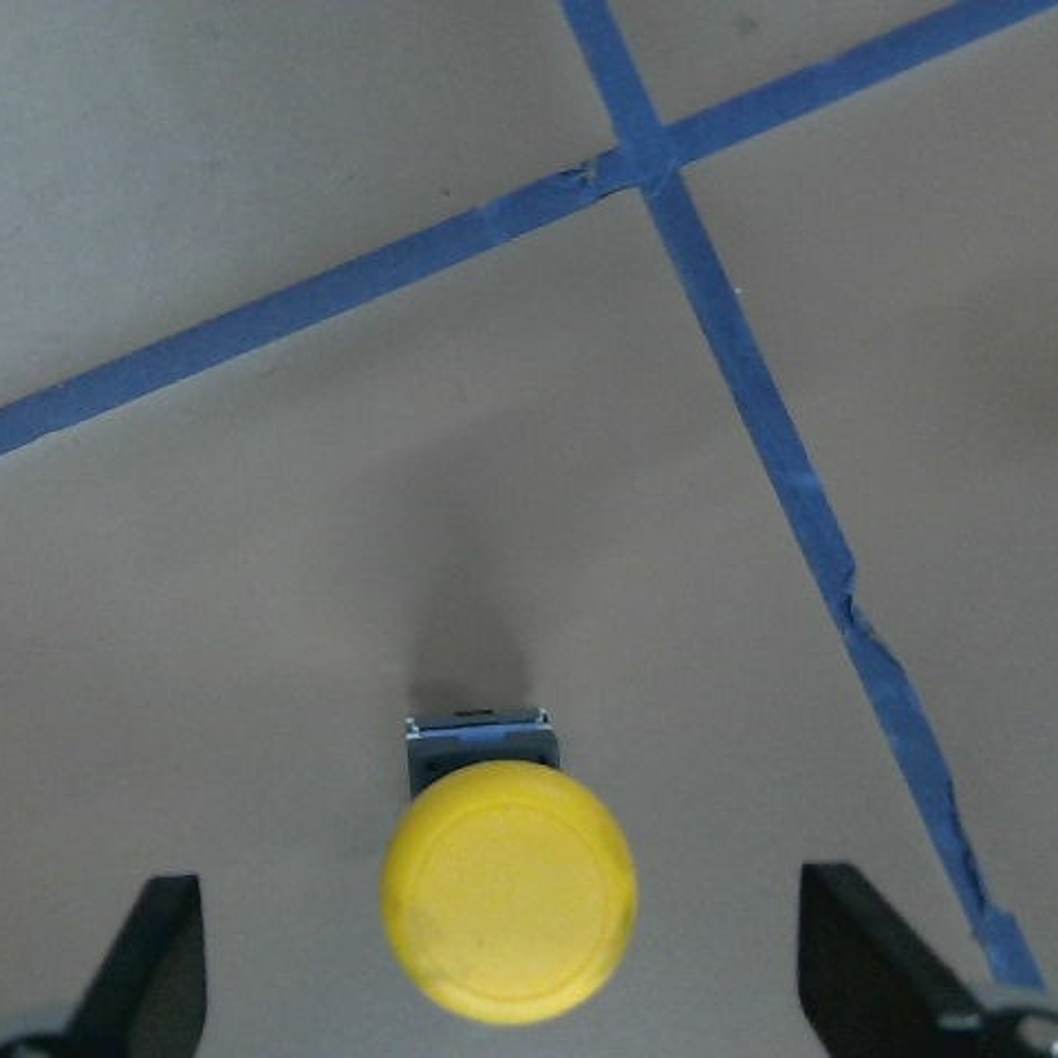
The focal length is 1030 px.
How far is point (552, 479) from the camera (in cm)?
23.2
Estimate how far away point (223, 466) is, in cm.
23.2
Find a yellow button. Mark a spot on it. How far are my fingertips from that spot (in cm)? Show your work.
Where the fingertips would meet: pixel (494, 898), depth ≈ 16.0 cm
Yellow button: pixel (510, 869), depth ≈ 15.0 cm
Forward = object depth − fingertip depth = 15.0 − 16.0 = -1.0 cm
Right of the fingertips ≈ 0.2 cm
Down from the fingertips ≈ -0.8 cm
Total distance = √(forward² + right² + down²) = √((-1.0)² + 0.2² + (-0.8)²) = 1.3 cm
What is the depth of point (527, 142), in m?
0.234
